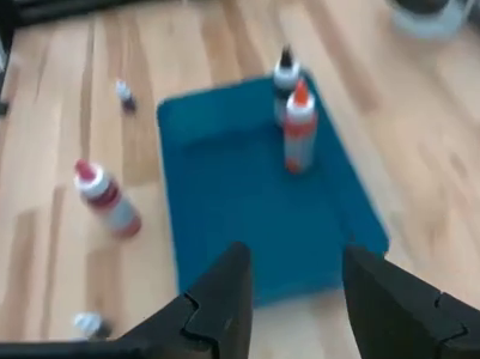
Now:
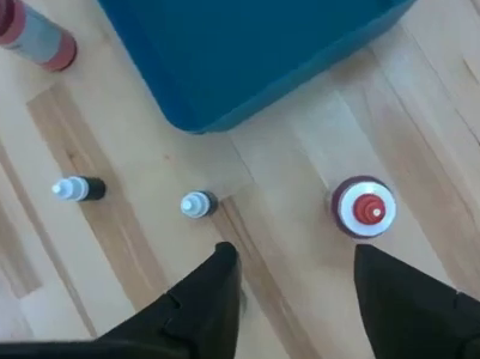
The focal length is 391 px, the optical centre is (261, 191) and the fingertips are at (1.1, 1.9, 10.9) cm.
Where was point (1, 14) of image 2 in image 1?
[108, 196]
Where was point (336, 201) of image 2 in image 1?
out of view
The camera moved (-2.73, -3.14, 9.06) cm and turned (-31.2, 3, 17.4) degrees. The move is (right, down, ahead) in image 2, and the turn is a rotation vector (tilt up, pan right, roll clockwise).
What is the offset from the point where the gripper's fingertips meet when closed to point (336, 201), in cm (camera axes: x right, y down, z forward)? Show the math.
Same point in image 1: out of view, so can't triangulate
Depth: about 21.4 cm
Right of the camera = (x - centre x) * depth / focal length = (336 - 261) * 21.4 / 391 = 4.1 cm
Down from the camera = (y - centre y) * depth / focal length = (201 - 191) * 21.4 / 391 = 0.5 cm
Offset = (right, down, depth) - fingertips = (4.1, 0.5, 21.4) - (1.1, 1.9, 10.9) = (3.0, -1.4, 10.5) cm
Between the fingers? no
